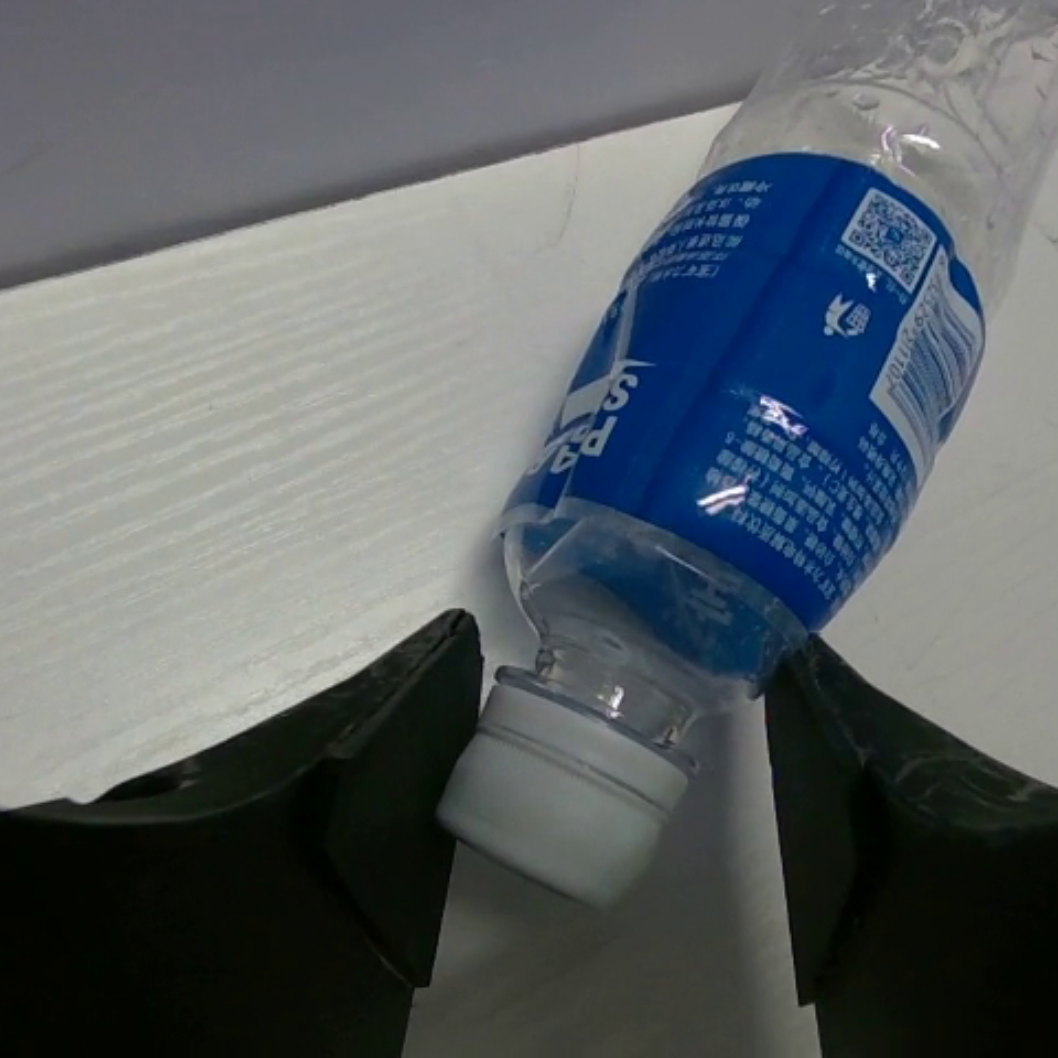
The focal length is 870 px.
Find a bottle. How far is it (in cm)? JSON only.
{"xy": [763, 402], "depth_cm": 11.3}
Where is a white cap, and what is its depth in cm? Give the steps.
Pixel: (558, 794)
Opposite edges: (466, 750), (656, 842)
Size in the image = √((656 - 466)² + (842 - 750)²) = 211 px
Real size ≈ 2.7 cm
Distance = focal length · real size / size in the image = 870 · 2.7 / 211 = 11.1 cm
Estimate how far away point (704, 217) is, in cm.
13.0
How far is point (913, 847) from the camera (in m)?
0.064
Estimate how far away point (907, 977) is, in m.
0.067
